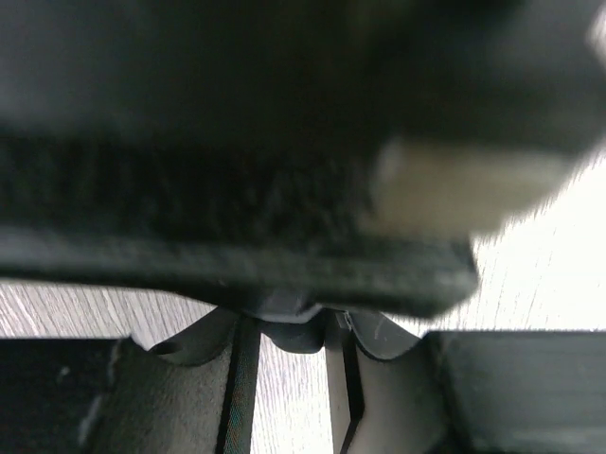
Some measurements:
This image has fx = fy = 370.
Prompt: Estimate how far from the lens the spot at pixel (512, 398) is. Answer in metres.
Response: 0.032m.

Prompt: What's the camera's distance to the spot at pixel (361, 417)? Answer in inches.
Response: 2.6in.

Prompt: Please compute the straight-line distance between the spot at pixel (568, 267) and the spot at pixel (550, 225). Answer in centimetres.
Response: 2.6cm.

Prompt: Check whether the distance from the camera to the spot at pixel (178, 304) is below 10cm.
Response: No.

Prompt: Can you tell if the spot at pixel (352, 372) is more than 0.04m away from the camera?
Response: Yes.

